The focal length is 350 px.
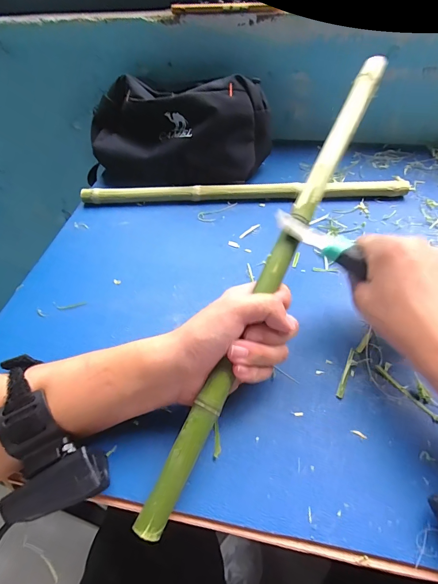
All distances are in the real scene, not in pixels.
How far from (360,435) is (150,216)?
381mm

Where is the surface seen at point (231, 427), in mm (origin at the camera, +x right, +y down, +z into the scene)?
(11, 115, 296)

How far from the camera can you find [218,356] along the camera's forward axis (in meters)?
0.271

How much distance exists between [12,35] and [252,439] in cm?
77.8

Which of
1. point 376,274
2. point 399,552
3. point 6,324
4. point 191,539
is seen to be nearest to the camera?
point 399,552

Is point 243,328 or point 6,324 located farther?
point 6,324

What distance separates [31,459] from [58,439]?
0.86 inches

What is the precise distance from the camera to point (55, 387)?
258 mm

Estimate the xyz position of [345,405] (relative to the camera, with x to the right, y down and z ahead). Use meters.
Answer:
(0.111, 0.100, 0.306)

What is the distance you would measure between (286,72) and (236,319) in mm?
482

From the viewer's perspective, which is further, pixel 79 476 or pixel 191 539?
pixel 191 539

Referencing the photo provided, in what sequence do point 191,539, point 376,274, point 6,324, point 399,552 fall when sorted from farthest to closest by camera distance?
point 191,539, point 6,324, point 376,274, point 399,552

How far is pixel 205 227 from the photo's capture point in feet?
1.570

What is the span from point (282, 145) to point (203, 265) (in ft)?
1.068

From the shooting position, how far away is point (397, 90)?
0.543 metres

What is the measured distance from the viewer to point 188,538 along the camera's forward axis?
0.609 meters

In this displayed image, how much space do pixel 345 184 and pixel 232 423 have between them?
376 millimetres

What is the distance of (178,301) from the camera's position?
0.397m

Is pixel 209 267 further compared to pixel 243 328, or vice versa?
pixel 209 267

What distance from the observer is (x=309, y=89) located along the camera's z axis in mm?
570

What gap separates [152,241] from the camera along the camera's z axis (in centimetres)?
45.7

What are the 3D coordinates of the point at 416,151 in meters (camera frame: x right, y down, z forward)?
(0.324, -0.230, 0.571)

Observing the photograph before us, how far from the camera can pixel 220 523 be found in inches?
10.11
